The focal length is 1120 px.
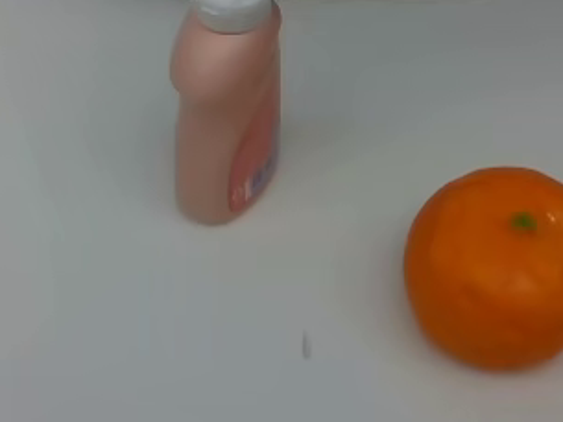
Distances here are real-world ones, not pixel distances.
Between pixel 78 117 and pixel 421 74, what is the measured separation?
15.4 centimetres

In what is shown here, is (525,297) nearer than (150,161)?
Yes

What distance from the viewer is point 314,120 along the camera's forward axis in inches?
19.18

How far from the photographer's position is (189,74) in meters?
0.392

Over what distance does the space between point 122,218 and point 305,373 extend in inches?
3.94

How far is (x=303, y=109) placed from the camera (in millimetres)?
490

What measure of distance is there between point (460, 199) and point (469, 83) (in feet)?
0.374

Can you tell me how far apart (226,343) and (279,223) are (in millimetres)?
59

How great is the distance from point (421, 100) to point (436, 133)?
19 millimetres

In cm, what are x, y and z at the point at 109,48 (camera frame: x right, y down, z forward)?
(-7.8, -7.4, 50.6)

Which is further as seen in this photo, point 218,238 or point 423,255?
point 218,238

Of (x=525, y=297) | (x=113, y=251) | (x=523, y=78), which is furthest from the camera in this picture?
(x=523, y=78)

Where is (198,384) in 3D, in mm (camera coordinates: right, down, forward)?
(-30, 63, 409)

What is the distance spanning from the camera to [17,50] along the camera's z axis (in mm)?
502

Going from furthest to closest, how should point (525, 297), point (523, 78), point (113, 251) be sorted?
point (523, 78) > point (113, 251) > point (525, 297)

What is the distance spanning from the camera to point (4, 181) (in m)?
0.460

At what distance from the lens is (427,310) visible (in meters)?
0.403

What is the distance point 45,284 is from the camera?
0.431 metres

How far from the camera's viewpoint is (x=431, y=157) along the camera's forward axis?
0.478 metres

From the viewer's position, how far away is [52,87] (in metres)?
0.491

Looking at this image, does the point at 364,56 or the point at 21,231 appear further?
the point at 364,56

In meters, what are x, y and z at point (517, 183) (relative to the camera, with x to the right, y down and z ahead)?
(0.086, -0.010, 0.410)

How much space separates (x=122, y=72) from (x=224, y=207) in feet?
0.309
